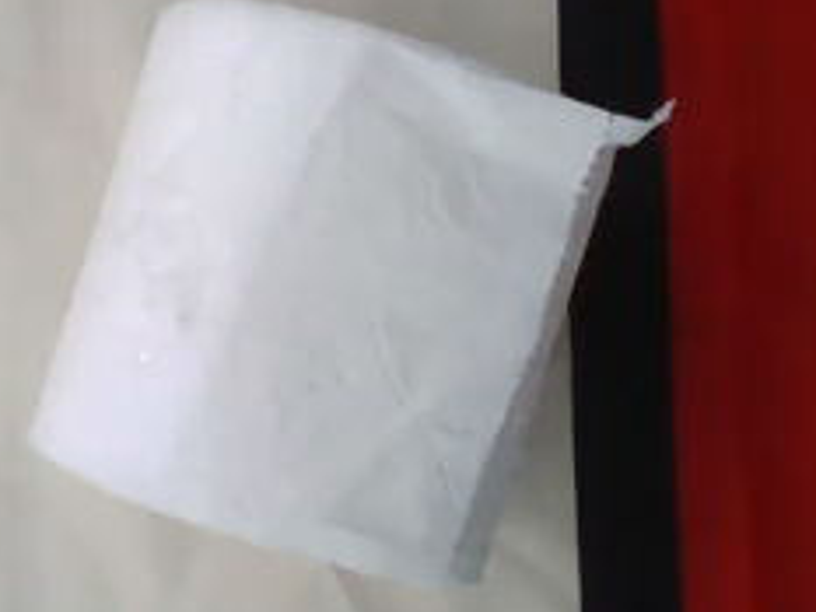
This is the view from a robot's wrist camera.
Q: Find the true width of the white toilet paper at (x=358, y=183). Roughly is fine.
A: 100 mm
